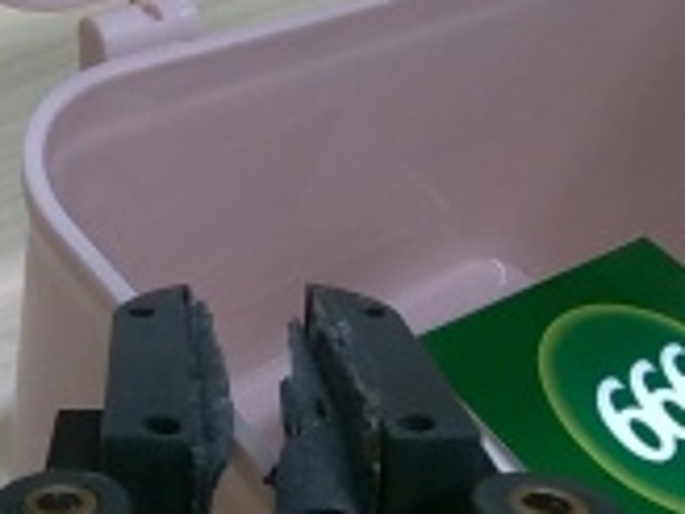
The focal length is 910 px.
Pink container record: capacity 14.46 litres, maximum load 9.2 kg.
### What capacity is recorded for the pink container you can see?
14.46 litres

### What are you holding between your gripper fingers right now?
Nothing

### Do you think the spot at pixel [398, 378] or the spot at pixel [503, 311] is closer to the camera?
The spot at pixel [398, 378].

### What depth does the camera see the green pack located at [670, 419] at?
7.8 inches.

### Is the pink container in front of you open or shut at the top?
The pink container is open at the top.

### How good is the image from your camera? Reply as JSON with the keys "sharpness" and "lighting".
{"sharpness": "somewhat blurry", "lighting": "soft, adequate indoor light"}

